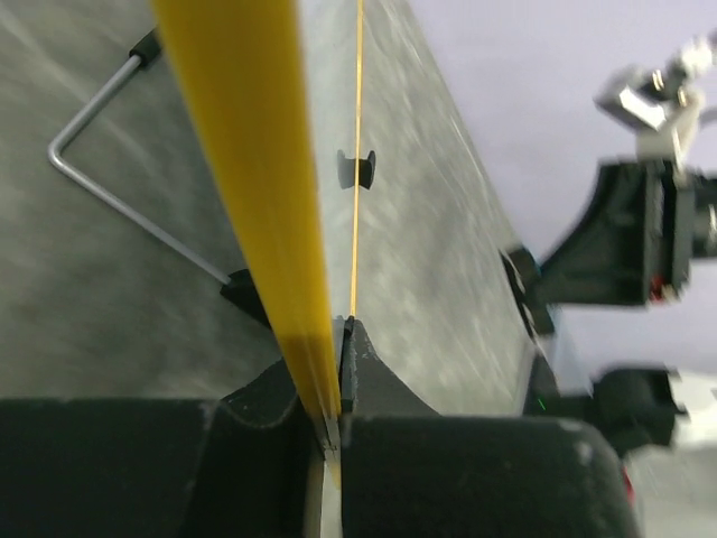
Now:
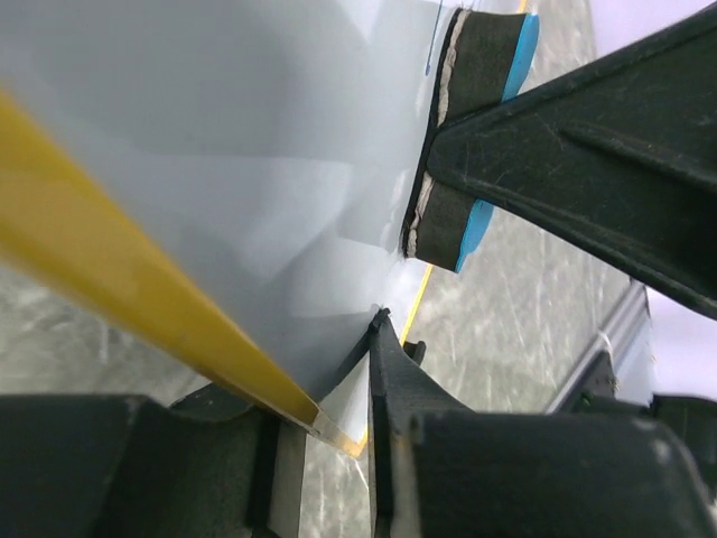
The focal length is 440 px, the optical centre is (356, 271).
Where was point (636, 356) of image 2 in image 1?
[563, 344]
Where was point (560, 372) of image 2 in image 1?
[511, 384]
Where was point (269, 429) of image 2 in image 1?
on the gripper
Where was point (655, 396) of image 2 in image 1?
[593, 382]
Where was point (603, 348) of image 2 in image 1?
[537, 349]
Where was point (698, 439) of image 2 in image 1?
[632, 408]
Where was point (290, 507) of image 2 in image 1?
on the gripper
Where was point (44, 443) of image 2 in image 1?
on the gripper
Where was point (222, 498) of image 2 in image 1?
on the gripper
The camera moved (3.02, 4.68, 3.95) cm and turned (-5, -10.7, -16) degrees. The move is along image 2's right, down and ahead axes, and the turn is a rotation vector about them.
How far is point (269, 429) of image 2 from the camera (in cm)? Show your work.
In image 1: it moves with the camera, so can't triangulate
Depth by eye ≈ 7.4 cm
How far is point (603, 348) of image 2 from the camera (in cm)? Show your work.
In image 1: (537, 349)
Lens distortion: small
Without the rotation = (537, 349) rotated by (5, 10.7, 16) degrees = (610, 378)
Disparity in y = 378 - 348 = 30 px
Pixels from centre = 378 - 271 = 107 px
Depth = (focal length · move down - pixels from centre · move ahead) / disparity = (440 · 4.68 - 107 · 3.95) / 30 = (2059.2 - 422.65) / 30 = 1636.55 / 30 = 54.6 cm
